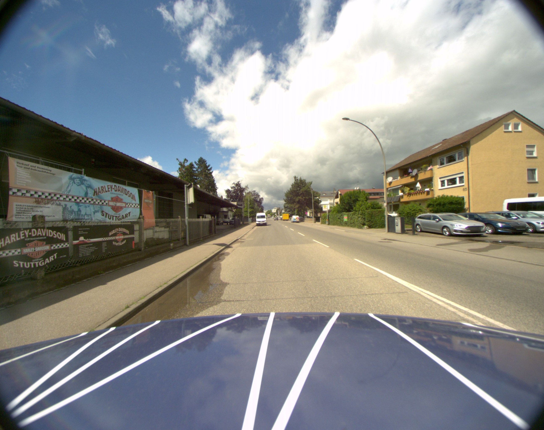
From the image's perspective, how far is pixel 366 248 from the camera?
9366 millimetres

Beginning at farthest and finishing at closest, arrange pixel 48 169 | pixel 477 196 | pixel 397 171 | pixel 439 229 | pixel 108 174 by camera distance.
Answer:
pixel 397 171 > pixel 477 196 > pixel 439 229 > pixel 108 174 > pixel 48 169

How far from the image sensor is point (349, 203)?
23.9 meters

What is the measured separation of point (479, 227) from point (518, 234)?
3.48 m

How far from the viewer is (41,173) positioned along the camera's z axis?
184 inches

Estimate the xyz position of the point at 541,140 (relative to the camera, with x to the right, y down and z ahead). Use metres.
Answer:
(29.47, -8.36, 20.98)

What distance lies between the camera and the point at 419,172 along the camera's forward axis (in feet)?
89.1

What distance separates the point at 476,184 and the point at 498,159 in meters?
3.62

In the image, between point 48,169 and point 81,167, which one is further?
point 81,167

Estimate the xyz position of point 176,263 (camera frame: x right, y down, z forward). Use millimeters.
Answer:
(-3548, 1686, 7024)

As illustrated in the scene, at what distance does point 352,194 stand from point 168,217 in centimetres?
2116

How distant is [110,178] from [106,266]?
9.34 m

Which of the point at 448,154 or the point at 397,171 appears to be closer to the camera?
the point at 448,154

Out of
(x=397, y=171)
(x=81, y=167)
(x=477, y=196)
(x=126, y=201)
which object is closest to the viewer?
(x=126, y=201)

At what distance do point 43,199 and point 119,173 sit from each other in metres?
9.35

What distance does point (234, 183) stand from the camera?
261 ft

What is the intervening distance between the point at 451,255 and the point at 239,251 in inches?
365

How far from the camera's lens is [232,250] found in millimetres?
10358

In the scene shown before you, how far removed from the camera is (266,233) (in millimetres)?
19947

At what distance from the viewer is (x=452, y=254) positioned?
8030 millimetres

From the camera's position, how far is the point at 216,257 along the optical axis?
28.1 ft

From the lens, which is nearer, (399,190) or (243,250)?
(243,250)

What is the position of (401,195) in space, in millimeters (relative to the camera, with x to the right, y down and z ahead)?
(20784, -3454, 30914)
